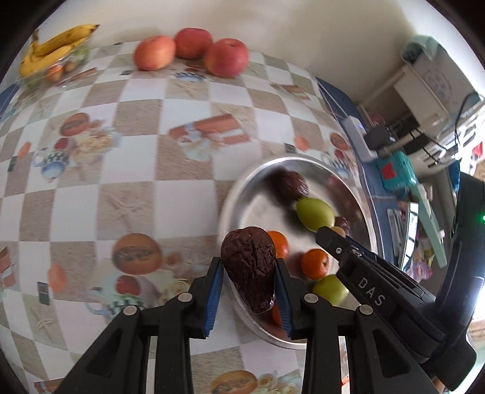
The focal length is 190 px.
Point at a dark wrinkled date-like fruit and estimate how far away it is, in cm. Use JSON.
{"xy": [248, 252], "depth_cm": 10.5}
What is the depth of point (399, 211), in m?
0.34
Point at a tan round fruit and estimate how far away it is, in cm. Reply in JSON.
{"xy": [135, 255], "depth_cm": 15.5}
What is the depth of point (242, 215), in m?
0.20
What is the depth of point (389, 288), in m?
0.07
